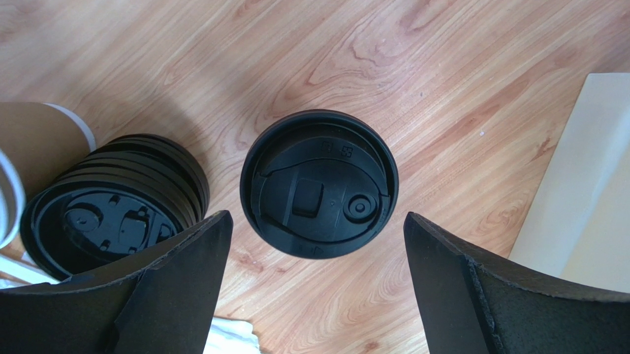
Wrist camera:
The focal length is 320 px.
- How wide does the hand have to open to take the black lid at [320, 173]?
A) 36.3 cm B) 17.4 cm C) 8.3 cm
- C
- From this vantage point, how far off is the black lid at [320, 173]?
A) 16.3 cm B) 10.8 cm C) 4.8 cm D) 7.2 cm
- A
